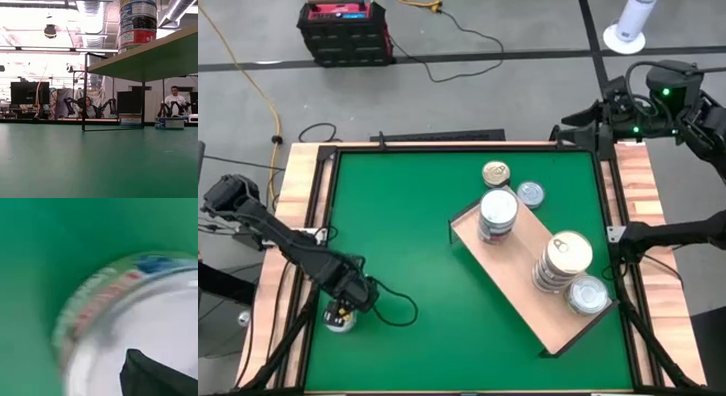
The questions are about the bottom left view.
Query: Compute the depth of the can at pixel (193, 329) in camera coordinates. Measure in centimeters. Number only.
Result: 13
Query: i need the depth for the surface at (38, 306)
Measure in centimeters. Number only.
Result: 14
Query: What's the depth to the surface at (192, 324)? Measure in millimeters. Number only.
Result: 124
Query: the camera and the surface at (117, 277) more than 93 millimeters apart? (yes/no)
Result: Yes.
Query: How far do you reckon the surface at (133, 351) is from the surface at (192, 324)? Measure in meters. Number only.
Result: 0.03
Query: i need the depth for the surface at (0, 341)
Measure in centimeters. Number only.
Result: 14
